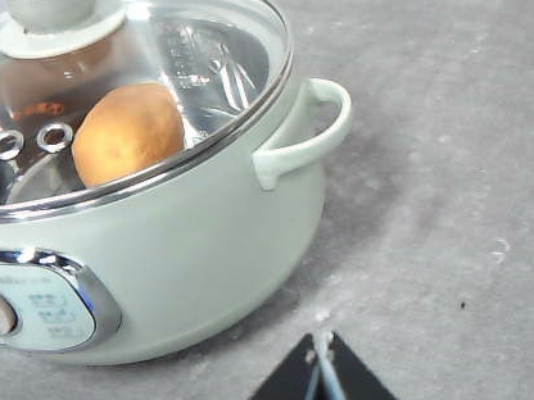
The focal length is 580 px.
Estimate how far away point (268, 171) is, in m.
0.29
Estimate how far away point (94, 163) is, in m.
0.35
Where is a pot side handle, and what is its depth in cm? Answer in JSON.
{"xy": [275, 160], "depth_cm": 28.6}
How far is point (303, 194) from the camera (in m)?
0.34
